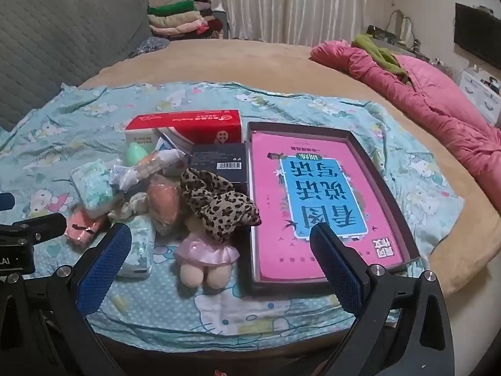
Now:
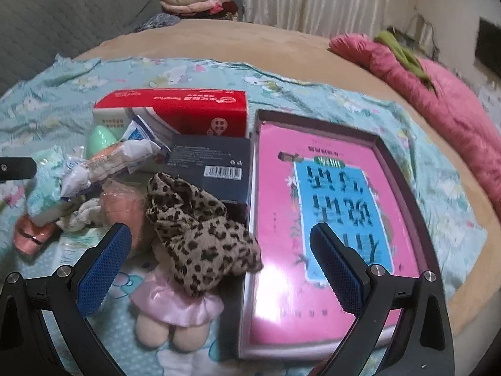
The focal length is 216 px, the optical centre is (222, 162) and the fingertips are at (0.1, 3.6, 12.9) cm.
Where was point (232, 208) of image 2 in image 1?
[238, 185]
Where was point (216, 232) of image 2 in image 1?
[230, 199]
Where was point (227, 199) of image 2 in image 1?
[234, 181]
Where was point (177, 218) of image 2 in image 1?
[204, 194]
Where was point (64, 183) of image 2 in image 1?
[120, 181]
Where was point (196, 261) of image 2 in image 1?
[219, 217]
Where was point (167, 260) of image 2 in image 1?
[198, 225]
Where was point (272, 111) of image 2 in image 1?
[260, 122]
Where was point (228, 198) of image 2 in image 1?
[235, 180]
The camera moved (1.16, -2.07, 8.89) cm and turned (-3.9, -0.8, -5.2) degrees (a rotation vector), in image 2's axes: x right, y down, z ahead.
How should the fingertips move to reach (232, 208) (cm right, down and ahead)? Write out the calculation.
Match in image 1: (238, 185)
Lens distortion: small
With the camera's turn undone = (238, 185) rotated by (3.9, 0.8, 5.2) degrees = (239, 172)
Shift in y = 172 - 208 = -36 px
Pixels from centre = 172 - 162 = 10 px
Depth = (focal length × move down - pixels from centre × move ahead) / shift = (216 × (-2.07) - 10 × 8.89) / (-36) = (-447.12 - 88.9) / (-36) = -536.02 / (-36) = 14.9 cm
Right of the camera = (x - centre x) × depth / focal length = (232 - 222) × 14.9 / 216 = 0.7 cm
Down from the camera = (y - centre y) × depth / focal length = (208 - 162) × 14.9 / 216 = 3.2 cm
Offset = (right, down, depth) - fingertips = (0.7, 3.2, 14.9) - (0.1, 3.6, 12.9) = (0.6, -0.4, 2.0) cm
Would the fingertips close on that exact spot? no
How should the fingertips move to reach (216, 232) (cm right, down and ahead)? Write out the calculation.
Match in image 1: (230, 199)
Lens distortion: small
With the camera's turn undone = (230, 199) rotated by (3.9, 0.8, 5.2) degrees = (230, 185)
Shift in y = 185 - 232 = -47 px
Pixels from centre = 185 - 162 = 23 px
Depth = (focal length × move down - pixels from centre × move ahead) / shift = (216 × (-2.07) - 23 × 8.89) / (-47) = (-447.12 - 204.47) / (-47) = -651.59 / (-47) = 13.9 cm
Right of the camera ≈ -0.4 cm
Down from the camera ≈ 4.7 cm
Offset = (right, down, depth) - fingertips = (-0.4, 4.7, 13.9) - (0.1, 3.6, 12.9) = (-0.5, 1.1, 1.0) cm
Would the fingertips close on that exact spot? maybe
